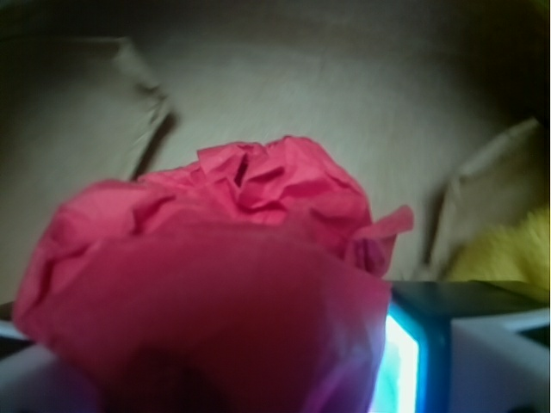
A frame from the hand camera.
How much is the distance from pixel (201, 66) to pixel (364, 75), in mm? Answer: 59 millimetres.
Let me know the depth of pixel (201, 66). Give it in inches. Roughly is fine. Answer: 4 inches.
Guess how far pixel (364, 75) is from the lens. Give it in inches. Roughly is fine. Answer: 4 inches.
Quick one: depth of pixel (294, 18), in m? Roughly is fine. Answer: 0.10 metres.
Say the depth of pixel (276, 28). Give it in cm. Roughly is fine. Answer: 10 centimetres.
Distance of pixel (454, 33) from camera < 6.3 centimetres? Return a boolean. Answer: False
